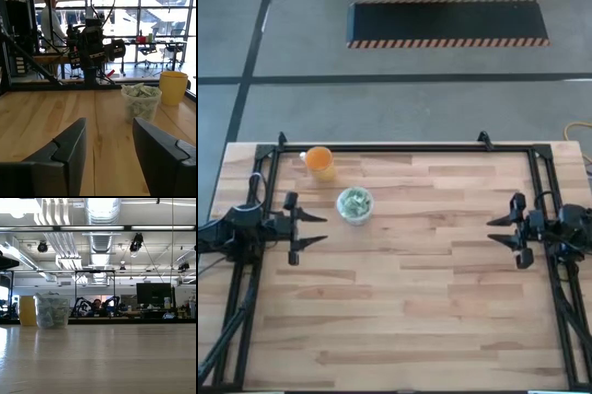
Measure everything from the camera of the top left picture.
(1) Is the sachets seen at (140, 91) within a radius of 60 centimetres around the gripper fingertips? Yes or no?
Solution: yes
